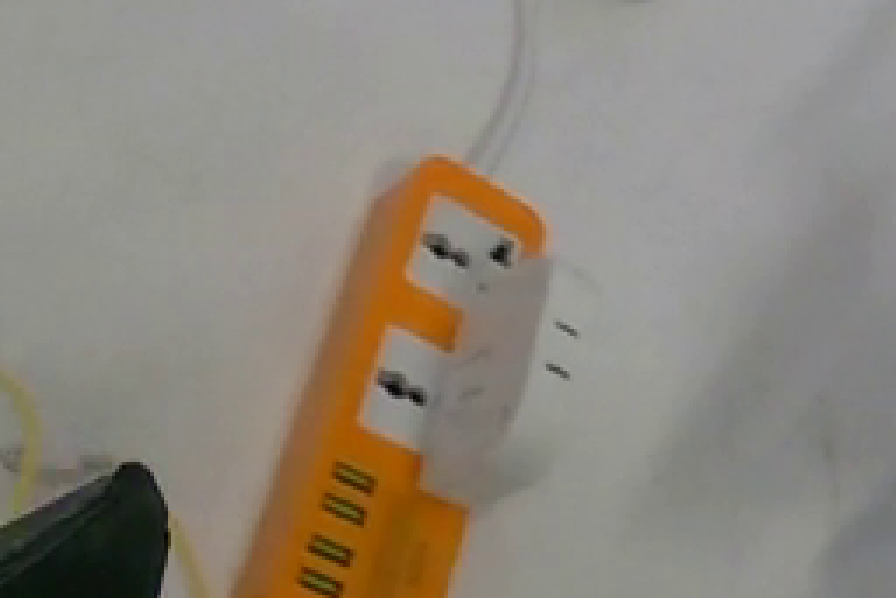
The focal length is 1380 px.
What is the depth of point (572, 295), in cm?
37.2
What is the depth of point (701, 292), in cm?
52.2
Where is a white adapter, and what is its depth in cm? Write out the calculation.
Pixel: (512, 386)
Edges: (469, 506), (551, 260)
Size in pixels = sqrt((551 - 469)^2 + (506 - 260)^2) = 259 px
Physical size: about 7.0 cm
Depth = focal length * physical size / size in pixels = 1380 * 7.0 / 259 = 37.3 cm
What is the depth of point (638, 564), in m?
0.461
